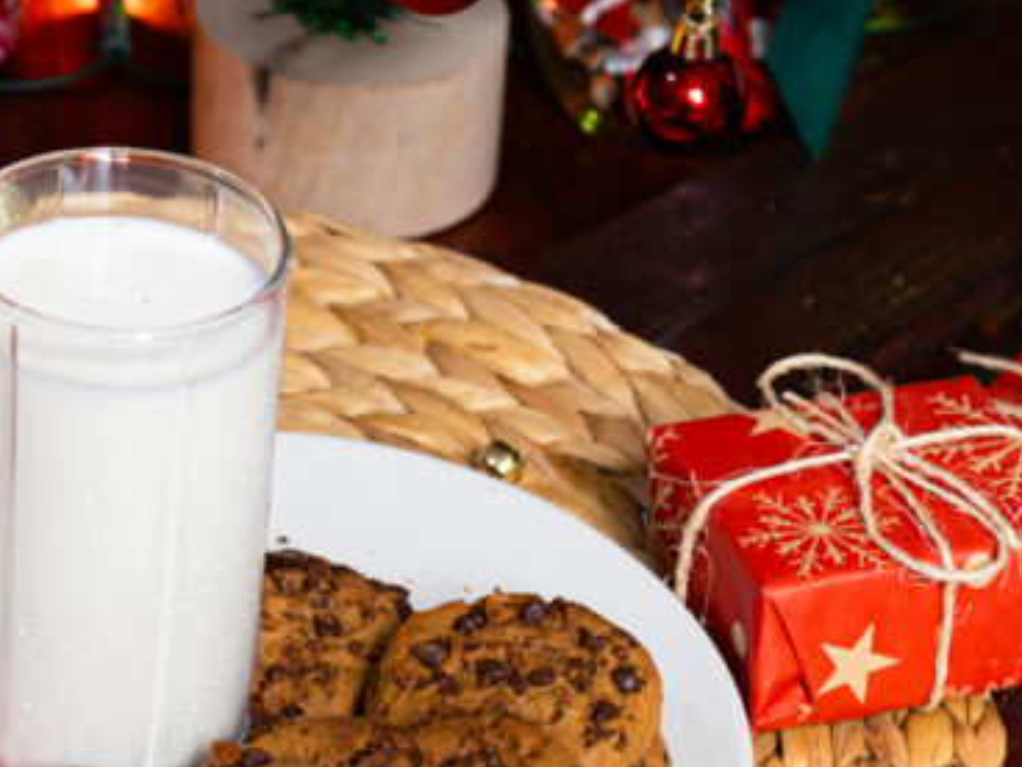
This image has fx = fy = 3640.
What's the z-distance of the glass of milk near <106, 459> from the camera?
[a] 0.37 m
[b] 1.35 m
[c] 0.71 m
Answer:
[c] 0.71 m
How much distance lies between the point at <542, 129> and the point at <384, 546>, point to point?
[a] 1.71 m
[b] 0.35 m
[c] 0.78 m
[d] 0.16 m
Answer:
[b] 0.35 m
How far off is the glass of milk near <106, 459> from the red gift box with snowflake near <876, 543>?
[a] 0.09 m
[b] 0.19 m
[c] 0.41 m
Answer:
[b] 0.19 m
